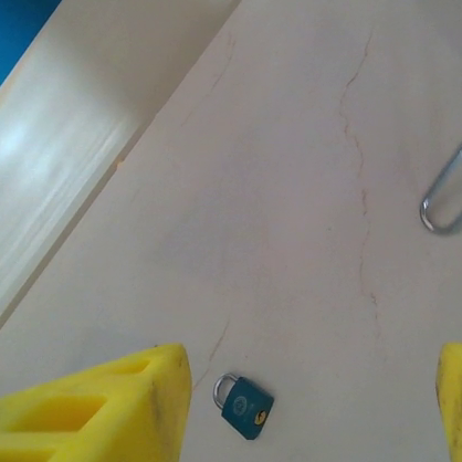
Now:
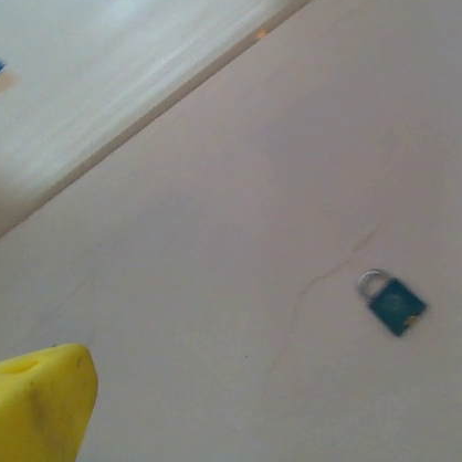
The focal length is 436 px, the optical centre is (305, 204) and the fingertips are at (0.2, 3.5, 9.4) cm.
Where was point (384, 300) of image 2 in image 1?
[233, 404]
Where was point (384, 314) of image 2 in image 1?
[234, 420]
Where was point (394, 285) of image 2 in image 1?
[240, 386]
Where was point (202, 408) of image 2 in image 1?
out of view
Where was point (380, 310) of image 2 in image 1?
[231, 416]
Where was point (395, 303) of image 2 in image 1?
[241, 405]
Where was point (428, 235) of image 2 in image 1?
[264, 323]
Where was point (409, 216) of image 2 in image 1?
[247, 308]
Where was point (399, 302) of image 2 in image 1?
[245, 404]
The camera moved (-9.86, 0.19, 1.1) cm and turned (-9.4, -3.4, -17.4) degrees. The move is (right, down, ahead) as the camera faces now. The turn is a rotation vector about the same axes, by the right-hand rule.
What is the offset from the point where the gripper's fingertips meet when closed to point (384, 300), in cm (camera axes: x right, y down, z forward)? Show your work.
Match in image 1: (233, 404)
Lens distortion: small
Corrected for the turn = (233, 404) rotated by (9.4, 3.4, 17.4) degrees = (220, 298)
Shift in x = 220 - 384 = -164 px
Pixels from centre = 220 - 305 = -85 px
Depth = (focal length × move right - pixels from centre × move ahead) / shift = (436 × (-9.86) - (-85) × 1.1) / (-164) = (-4298.96 - (-93.5)) / (-164) = -4205.46 / (-164) = 25.6 cm
Right of the camera = (x - centre x) × depth / focal length = (384 - 305) × 25.6 / 436 = 4.6 cm
Down from the camera = (y - centre y) × depth / focal length = (300 - 204) × 25.6 / 436 = 5.6 cm
Offset = (right, down, depth) - fingertips = (4.6, 5.6, 25.6) - (0.2, 3.5, 9.4) = (4.4, 2.1, 16.2) cm
Between the fingers? no
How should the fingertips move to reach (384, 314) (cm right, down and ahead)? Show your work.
Match in image 1: (234, 420)
Lens distortion: small
Corrected for the turn = (234, 420) rotated by (9.4, 3.4, 17.4) degrees = (217, 312)
Shift in x = 217 - 384 = -167 px
Pixels from centre = 217 - 305 = -88 px
Depth = (focal length × move right - pixels from centre × move ahead) / shift = (436 × (-9.86) - (-88) × 1.1) / (-167) = (-4298.96 - (-96.8)) / (-167) = -4202.16 / (-167) = 25.2 cm
Right of the camera = (x - centre x) × depth / focal length = (384 - 305) × 25.2 / 436 = 4.6 cm
Down from the camera = (y - centre y) × depth / focal length = (314 - 204) × 25.2 / 436 = 6.4 cm
Offset = (right, down, depth) - fingertips = (4.6, 6.4, 25.2) - (0.2, 3.5, 9.4) = (4.4, 2.9, 15.8) cm
Between the fingers? no
